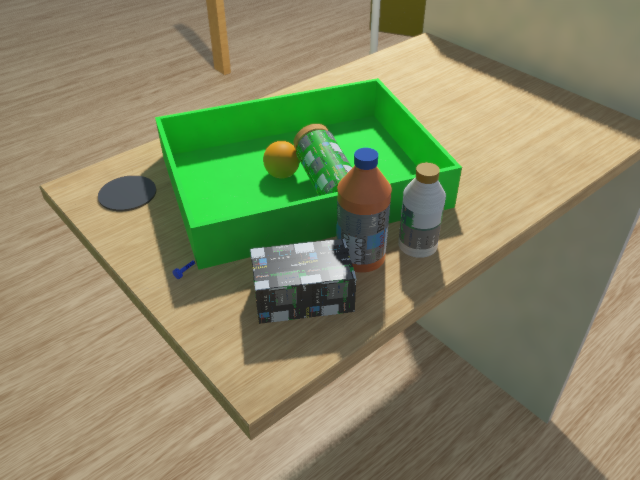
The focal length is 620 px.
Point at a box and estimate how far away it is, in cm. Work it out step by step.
Location: (303, 280)
Endpoints: (254, 286), (355, 275)
Size in pixels = sqrt((355 - 254)^2 + (286 - 275)^2) = 102 px
True size: about 12.4 cm
Distance from the camera = focal length * true size / size in pixels = 620 * 12.4 / 102 = 75.4 cm
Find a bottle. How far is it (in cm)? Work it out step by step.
Location: (364, 211)
Endpoints: (337, 209), (389, 211)
Size in pixels = sqrt((389 - 337)^2 + (211 - 209)^2) = 52 px
True size: about 6.7 cm
Distance from the camera = focal length * true size / size in pixels = 620 * 6.7 / 52 = 79.9 cm
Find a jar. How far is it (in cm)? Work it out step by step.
Location: (321, 158)
Endpoints: (304, 168), (340, 148)
Size in pixels = sqrt((340 - 304)^2 + (168 - 148)^2) = 41 px
True size: about 6.1 cm
Distance from the camera = focal length * true size / size in pixels = 620 * 6.1 / 41 = 92.2 cm
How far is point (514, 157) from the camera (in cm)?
105.9
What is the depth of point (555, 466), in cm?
164.1
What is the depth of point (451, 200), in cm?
94.4
